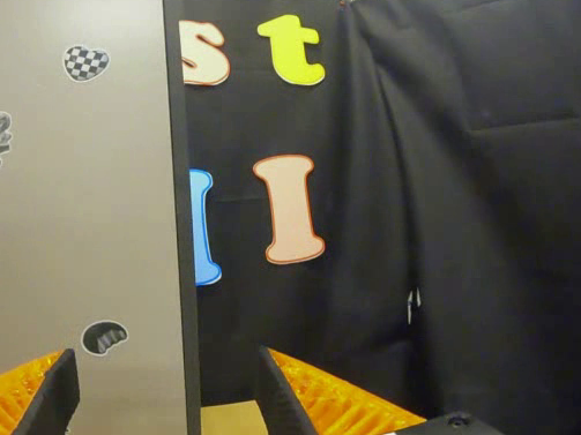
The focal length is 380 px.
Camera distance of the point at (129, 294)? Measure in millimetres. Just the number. 332
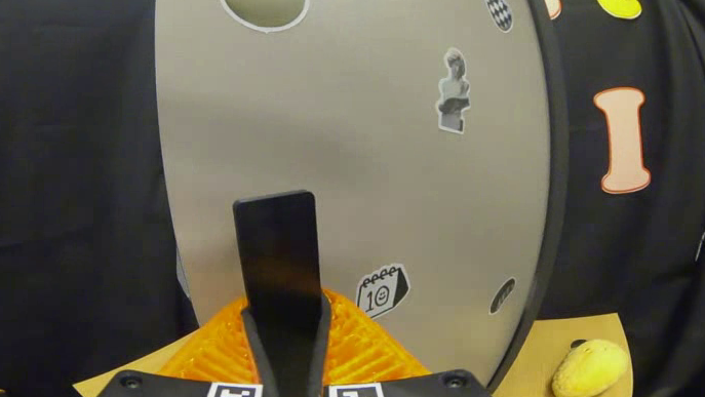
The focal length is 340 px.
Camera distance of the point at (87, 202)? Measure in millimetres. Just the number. 537
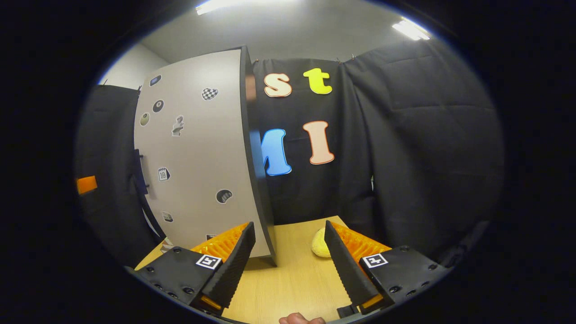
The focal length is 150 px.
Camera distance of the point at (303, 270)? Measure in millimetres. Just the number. 403
